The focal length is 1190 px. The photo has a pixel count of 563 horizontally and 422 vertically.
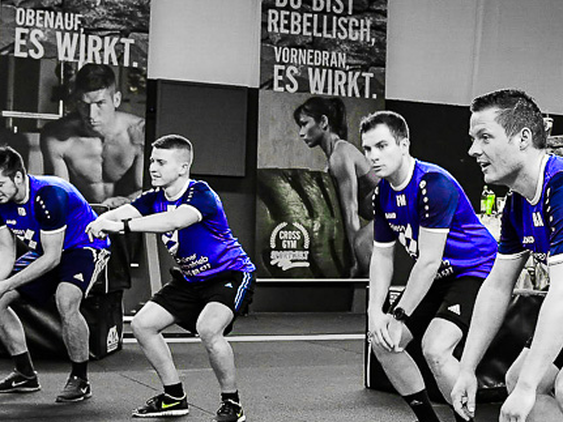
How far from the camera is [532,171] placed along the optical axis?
13.2 ft

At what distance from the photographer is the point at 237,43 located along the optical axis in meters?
14.7

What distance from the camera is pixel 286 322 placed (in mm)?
13495

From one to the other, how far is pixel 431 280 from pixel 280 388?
261cm

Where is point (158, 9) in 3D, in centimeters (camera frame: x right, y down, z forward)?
(-134, -230, 1442)

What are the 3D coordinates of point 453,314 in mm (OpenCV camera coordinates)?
(1008, 607, 6955)

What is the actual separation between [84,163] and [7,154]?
620cm

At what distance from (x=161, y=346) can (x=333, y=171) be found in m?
8.32

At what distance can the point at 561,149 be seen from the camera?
37.4 ft

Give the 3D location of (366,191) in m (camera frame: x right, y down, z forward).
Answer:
(1.05, -0.24, 14.78)

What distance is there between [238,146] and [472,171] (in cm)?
301

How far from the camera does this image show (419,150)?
50.5ft

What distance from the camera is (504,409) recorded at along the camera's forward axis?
3.16 metres

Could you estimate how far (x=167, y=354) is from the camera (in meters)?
6.58

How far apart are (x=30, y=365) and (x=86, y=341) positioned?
522 millimetres

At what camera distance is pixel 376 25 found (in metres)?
15.1

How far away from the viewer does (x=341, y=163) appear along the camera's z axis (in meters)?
14.7
